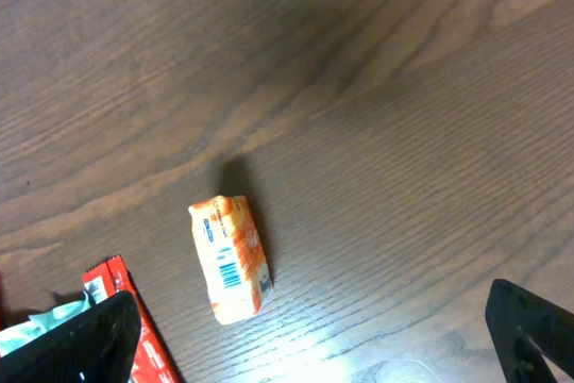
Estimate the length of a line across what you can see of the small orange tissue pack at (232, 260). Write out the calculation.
Physical size ≈ 7.4 cm
Opposite edges: (215, 197), (248, 317)
Apparent size = sqrt((248 - 215)^2 + (317 - 197)^2) = 124 px
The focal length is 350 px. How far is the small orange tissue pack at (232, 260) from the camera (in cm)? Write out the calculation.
Depth = focal length * physical size / apparent size = 350 * 7.4 / 124 = 20.9 cm
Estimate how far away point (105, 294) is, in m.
0.257
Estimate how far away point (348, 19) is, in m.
0.254
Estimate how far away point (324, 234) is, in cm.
25.2
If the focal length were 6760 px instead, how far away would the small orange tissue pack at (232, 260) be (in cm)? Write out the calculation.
Depth = focal length * physical size / apparent size = 6760 * 7.4 / 124 = 403.4 cm
